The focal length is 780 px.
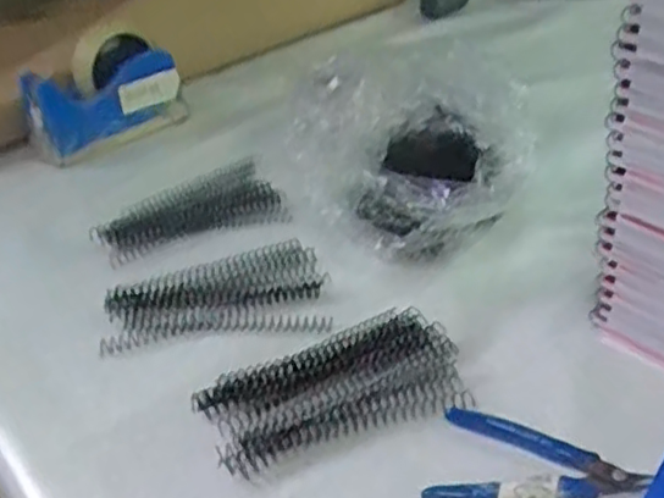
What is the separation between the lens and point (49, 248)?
757 mm

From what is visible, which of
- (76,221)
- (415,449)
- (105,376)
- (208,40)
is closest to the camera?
(415,449)

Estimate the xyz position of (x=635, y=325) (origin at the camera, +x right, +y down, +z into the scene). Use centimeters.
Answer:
(20.6, 5.2, 52.3)

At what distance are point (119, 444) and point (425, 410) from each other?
0.624 ft

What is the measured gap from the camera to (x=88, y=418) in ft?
1.651

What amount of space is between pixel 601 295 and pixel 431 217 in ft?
0.429

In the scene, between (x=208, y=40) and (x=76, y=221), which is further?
(x=208, y=40)

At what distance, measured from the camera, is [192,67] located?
3.088 ft

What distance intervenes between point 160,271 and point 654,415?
0.366 meters

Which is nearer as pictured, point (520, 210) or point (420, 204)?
point (420, 204)

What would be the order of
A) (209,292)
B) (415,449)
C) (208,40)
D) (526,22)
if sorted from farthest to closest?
(526,22) → (208,40) → (209,292) → (415,449)

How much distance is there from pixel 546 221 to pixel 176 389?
0.365 m

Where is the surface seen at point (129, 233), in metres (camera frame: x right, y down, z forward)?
(-0.167, -0.013, 0.651)

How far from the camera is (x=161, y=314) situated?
576 mm

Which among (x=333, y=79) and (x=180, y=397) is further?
(x=333, y=79)

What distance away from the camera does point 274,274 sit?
0.611 metres

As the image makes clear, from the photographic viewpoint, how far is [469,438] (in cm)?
46.5

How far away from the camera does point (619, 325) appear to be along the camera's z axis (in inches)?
20.96

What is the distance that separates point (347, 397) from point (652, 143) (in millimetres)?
243

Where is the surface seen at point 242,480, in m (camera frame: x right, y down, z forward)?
(-0.052, 0.134, 0.452)

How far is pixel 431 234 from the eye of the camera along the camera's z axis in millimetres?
580

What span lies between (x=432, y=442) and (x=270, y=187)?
32.7 centimetres

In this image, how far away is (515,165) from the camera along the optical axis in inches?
24.40
